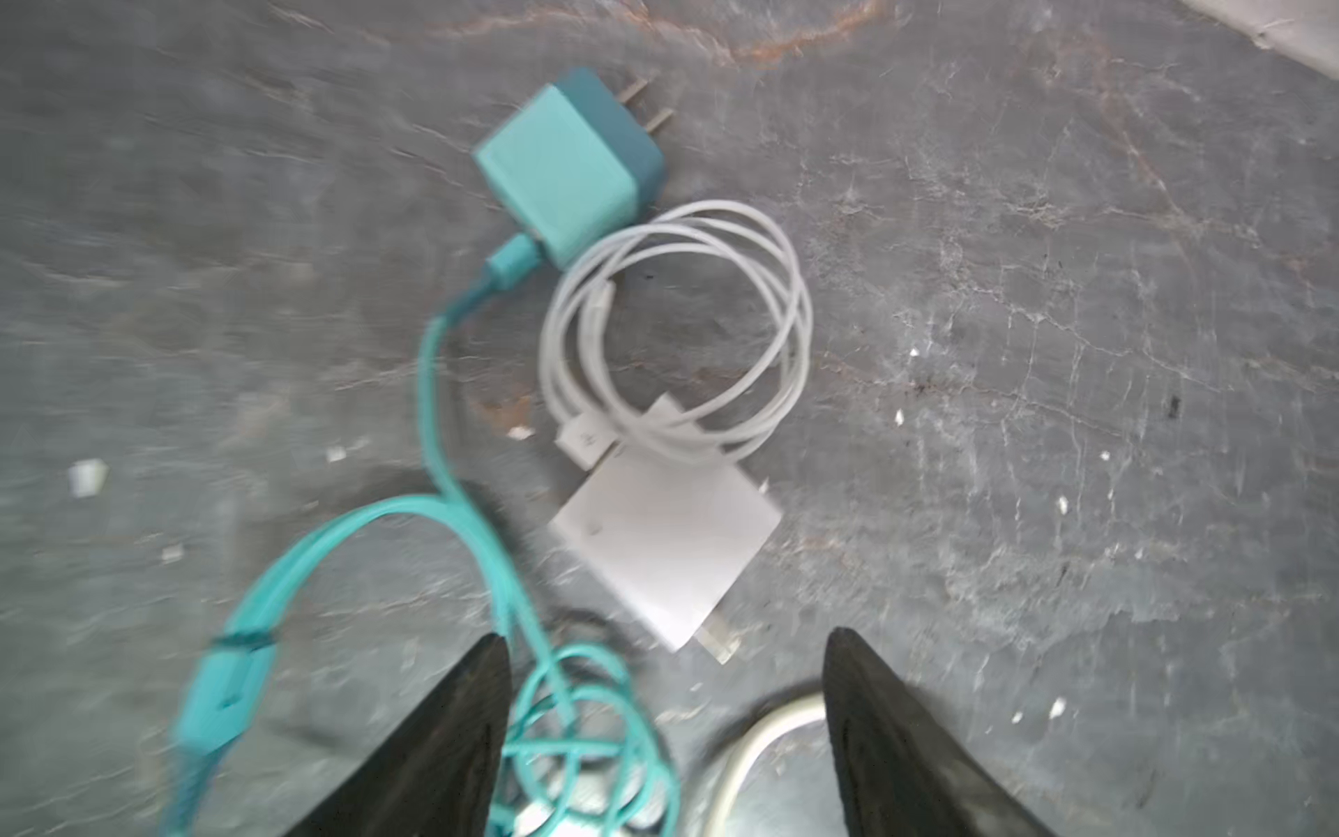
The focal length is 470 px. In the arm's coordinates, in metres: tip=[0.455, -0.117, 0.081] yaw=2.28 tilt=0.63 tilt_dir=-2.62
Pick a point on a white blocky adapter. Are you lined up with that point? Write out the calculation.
White blocky adapter: at (667, 543)
Where the gripper would land if lowered straight down: (651, 611)
Offset right in the image ≈ 0.004 m
Offset up in the image ≈ 0.017 m
Image right, in the arm's axes = (cos(yaw), sin(yaw)) = (cos(2.28), sin(2.28)) = (-0.651, 0.759)
Image up, in the arm's axes = (-sin(yaw), cos(yaw)) = (-0.759, -0.651)
Move = offset right · image right + offset up · image up = 0.004 · (-0.651, 0.759) + 0.017 · (-0.759, -0.651) = (-0.016, -0.008) m
Target = tip + move = (0.455, -0.117) + (-0.016, -0.008) = (0.439, -0.125) m
Distance to move = √((-0.016)² + (-0.008)²) = 0.018 m
Lined up (within 0.02 m)? 0.018 < 0.02, so yes
